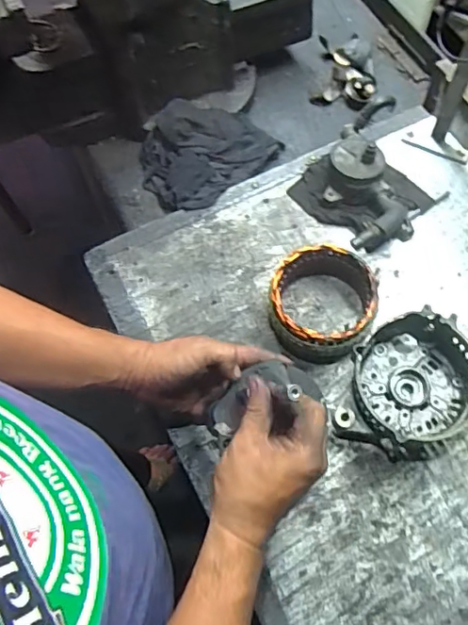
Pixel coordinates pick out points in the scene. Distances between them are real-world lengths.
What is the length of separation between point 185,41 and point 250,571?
2.127 ft

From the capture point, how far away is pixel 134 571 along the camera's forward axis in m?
0.41

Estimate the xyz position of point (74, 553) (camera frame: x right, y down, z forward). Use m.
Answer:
(-0.095, 0.148, 0.354)

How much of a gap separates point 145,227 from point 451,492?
526 mm

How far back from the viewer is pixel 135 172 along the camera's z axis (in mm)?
823

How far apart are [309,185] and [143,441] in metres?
1.05

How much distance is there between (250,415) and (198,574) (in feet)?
0.42

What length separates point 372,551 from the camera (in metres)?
0.57

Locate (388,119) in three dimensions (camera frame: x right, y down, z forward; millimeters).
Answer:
(254, -318, 830)

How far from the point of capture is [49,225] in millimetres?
1864

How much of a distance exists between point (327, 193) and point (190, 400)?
13.66 inches

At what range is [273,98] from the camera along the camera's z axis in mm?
873

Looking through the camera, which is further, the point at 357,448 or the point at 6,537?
the point at 357,448

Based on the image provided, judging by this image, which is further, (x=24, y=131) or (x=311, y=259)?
(x=24, y=131)

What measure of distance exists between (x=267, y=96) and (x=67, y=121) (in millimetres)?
316

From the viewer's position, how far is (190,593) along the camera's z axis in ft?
1.41

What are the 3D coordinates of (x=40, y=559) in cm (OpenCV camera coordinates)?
(-10.9, 14.1, 33.3)

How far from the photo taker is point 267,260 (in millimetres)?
727

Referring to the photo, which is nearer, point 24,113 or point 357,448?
point 357,448

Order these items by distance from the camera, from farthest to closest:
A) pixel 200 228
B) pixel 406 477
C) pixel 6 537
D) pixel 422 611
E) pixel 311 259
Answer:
pixel 200 228 > pixel 311 259 > pixel 406 477 > pixel 422 611 > pixel 6 537

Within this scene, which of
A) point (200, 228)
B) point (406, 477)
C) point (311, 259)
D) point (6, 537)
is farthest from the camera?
point (200, 228)

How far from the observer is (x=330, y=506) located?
59.6 cm

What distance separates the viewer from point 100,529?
1.252 feet
